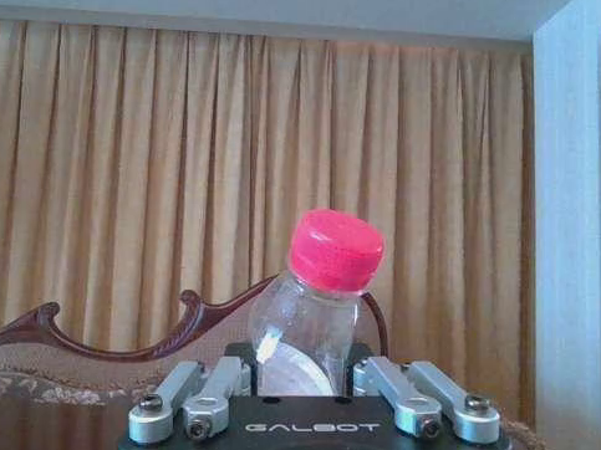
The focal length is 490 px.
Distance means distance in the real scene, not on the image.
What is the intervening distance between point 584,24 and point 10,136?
2.695 meters

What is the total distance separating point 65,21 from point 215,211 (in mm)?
1298

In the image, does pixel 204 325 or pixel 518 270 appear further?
pixel 518 270

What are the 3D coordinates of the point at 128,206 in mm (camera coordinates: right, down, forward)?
(-886, -93, 2469)

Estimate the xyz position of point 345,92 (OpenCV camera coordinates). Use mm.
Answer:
(242, -726, 2718)

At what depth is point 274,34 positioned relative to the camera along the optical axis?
264.6 centimetres

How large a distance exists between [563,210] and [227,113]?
64.69 inches

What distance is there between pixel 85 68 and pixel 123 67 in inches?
7.84

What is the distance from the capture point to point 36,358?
1.780m

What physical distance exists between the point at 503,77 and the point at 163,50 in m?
1.892

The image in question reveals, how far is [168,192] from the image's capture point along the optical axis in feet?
8.186

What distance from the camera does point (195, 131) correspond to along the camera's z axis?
2547 millimetres

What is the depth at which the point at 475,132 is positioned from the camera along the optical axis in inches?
108.76

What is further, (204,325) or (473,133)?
(473,133)

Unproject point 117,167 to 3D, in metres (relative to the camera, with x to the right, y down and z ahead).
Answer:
(-0.957, -0.303, 2.505)

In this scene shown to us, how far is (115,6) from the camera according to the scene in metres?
2.297

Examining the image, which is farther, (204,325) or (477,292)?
(477,292)

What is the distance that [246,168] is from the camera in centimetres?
255.4

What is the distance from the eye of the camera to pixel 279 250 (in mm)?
2549

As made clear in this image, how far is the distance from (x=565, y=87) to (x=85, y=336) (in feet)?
8.130

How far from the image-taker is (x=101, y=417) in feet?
2.197
